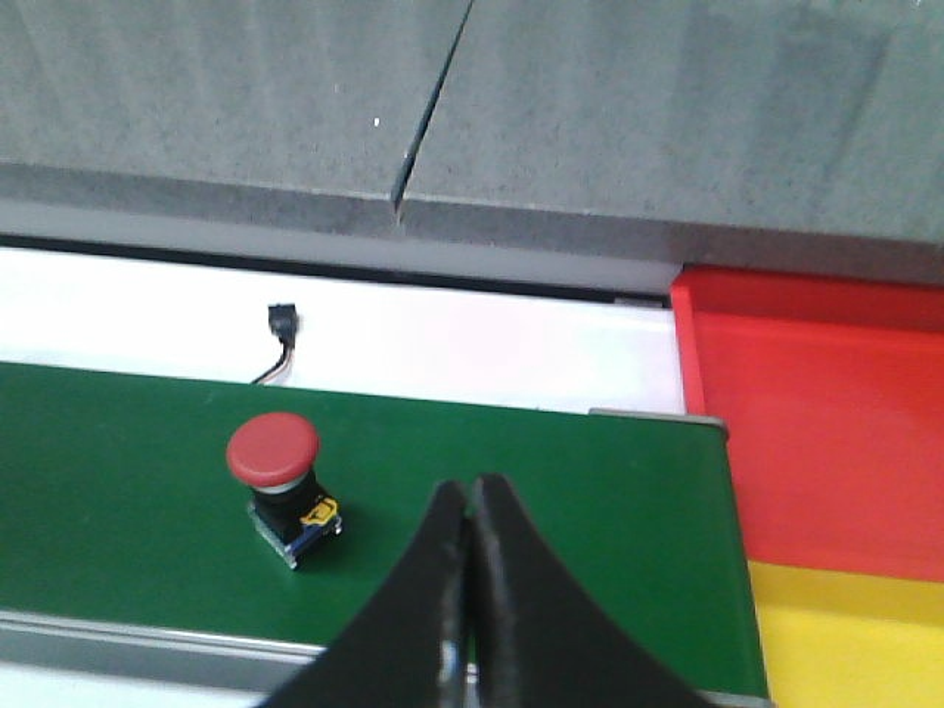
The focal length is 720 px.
- how far left or right do the fingers have to go to be in line with the red button
In centimeters, please.
= 8.6 to the left
- how far left or right do the fingers have to go to be in line with the yellow tray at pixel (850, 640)
In centimeters, please.
= 20.1 to the right
- In the wrist camera, up or down from the end effector centerline, how far is the yellow tray, in centimeters?
= 22.0 down
- how much further forward from the jaw tips to the yellow tray
In centimeters, please. Digits only.
= 21.5
